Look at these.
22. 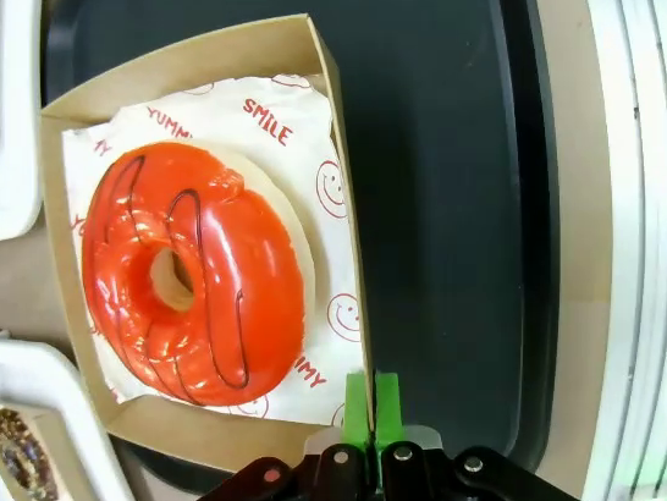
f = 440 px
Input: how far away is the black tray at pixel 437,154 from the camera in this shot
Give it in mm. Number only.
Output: 189
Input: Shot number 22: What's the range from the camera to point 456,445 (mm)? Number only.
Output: 210
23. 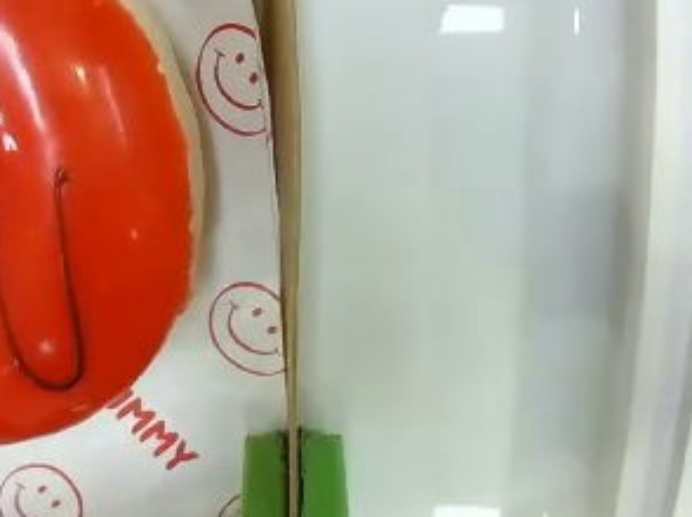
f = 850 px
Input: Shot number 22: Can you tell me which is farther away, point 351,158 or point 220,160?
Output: point 351,158
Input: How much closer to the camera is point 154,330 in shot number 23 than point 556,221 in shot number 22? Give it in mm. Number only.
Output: 49
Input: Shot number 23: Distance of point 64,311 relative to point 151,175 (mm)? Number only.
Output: 23
